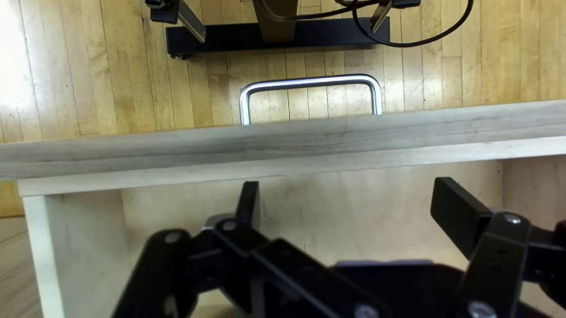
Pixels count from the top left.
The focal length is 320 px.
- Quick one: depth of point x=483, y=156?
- 18.1 cm.
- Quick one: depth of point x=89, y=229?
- 24.0 cm.
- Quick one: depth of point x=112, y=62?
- 96.5 cm.
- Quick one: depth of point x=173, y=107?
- 96.7 cm.
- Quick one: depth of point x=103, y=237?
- 25.5 cm.
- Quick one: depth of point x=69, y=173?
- 17.5 cm.
